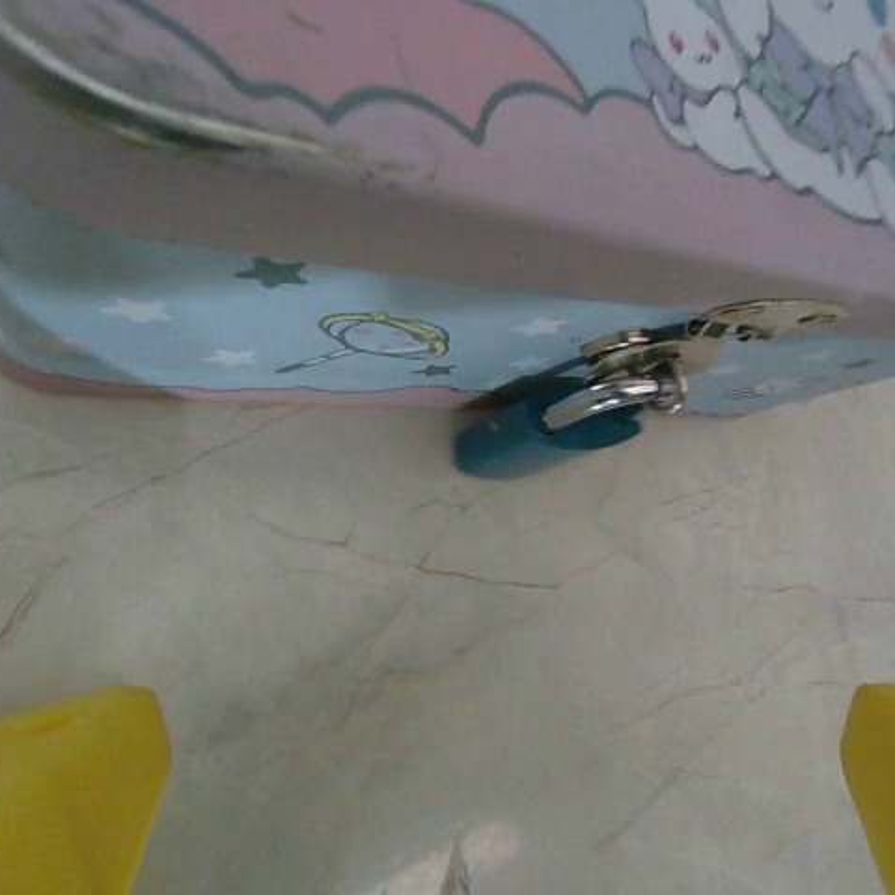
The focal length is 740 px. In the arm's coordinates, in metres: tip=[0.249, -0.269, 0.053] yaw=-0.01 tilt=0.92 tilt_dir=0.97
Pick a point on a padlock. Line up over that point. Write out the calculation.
Padlock: pixel (545, 429)
Spot straight below the gripper: (381, 711)
Gap right in the picture: about 0.014 m
Gap up in the picture: about 0.043 m
Picture right, in the arm's axes = (cos(yaw), sin(yaw)) = (cos(-0.01), sin(-0.01)) = (1.000, -0.010)
Picture up, in the arm's axes = (-sin(yaw), cos(yaw)) = (0.010, 1.000)
Move = gap right * picture right + gap up * picture up = 0.014 * (1.000, -0.010) + 0.043 * (0.010, 1.000) = (0.014, 0.043) m
New position = tip + move = (0.249, -0.269) + (0.014, 0.043) = (0.263, -0.226) m
Distance to move = sqrt(0.014^2 + 0.043^2) = 0.045 m
Lined up before moving (within 0.02 m)? 0.045 >= 0.02, so no
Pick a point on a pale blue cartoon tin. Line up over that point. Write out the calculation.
Pale blue cartoon tin: pixel (474, 168)
Spot straight below the gripper: (381, 711)
Gap right in the picture: about -0.031 m, after correcting for the viewing angle (in raw pixels, the point is right of the landing spot)
Gap up in the picture: about 0.044 m
Picture right, in the arm's axes = (cos(yaw), sin(yaw)) = (cos(-0.01), sin(-0.01)) = (1.000, -0.010)
Picture up, in the arm's axes = (-sin(yaw), cos(yaw)) = (0.010, 1.000)
Move = gap right * picture right + gap up * picture up = -0.031 * (1.000, -0.010) + 0.044 * (0.010, 1.000) = (-0.031, 0.044) m
New position = tip + move = (0.249, -0.269) + (-0.031, 0.044) = (0.218, -0.225) m
Distance to move = sqrt((-0.031)^2 + 0.044^2) = 0.054 m
Lined up before moving (within 0.02 m)? 0.054 >= 0.02, so no
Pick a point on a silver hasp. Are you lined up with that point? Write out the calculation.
Silver hasp: pixel (715, 336)
Spot straight below the gripper: (381, 711)
Gap right in the picture: about 0.020 m
Gap up in the picture: about 0.049 m
Picture right, in the arm's axes = (cos(yaw), sin(yaw)) = (cos(-0.01), sin(-0.01)) = (1.000, -0.010)
Picture up, in the arm's axes = (-sin(yaw), cos(yaw)) = (0.010, 1.000)
Move = gap right * picture right + gap up * picture up = 0.020 * (1.000, -0.010) + 0.049 * (0.010, 1.000) = (0.020, 0.049) m
New position = tip + move = (0.249, -0.269) + (0.020, 0.049) = (0.269, -0.220) m
Distance to move = sqrt(0.020^2 + 0.049^2) = 0.053 m
Lined up (within 0.02 m)? 0.053 >= 0.02, so no
